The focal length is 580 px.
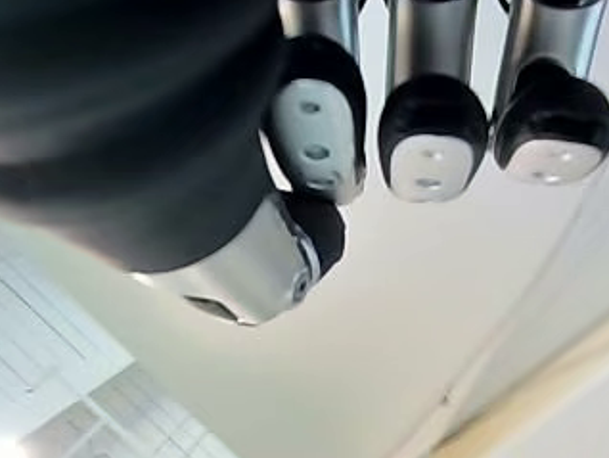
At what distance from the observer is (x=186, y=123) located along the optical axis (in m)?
0.073

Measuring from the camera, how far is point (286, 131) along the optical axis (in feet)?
0.333

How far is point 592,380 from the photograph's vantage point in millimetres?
1483

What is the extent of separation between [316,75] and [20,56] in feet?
0.146

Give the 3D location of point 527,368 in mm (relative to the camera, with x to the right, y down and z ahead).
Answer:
(714, 444, 1740)

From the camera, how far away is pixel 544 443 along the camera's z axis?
154.0 cm

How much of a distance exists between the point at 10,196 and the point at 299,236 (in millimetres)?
52

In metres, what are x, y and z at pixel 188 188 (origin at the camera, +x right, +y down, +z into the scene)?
(-0.016, -0.006, 0.084)

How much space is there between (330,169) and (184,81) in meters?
0.054

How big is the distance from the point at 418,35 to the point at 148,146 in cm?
6.7

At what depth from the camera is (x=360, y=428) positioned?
188.6 cm

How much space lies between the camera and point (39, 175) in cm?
7.7

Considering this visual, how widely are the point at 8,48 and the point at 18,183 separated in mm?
25

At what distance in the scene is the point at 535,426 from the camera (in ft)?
5.043

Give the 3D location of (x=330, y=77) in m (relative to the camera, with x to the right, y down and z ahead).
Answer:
(0.005, -0.024, 0.095)

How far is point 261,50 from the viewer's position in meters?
0.073

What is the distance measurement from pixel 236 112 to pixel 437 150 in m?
0.055

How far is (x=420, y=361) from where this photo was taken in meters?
1.800
